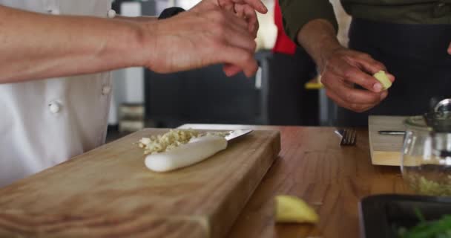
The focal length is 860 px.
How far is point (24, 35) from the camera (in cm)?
104.8
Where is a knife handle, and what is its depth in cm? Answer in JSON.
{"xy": [186, 154], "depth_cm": 116.4}
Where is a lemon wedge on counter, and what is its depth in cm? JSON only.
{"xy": [294, 210], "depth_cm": 105.3}
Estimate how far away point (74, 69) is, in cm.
109.1
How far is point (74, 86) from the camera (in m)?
1.316
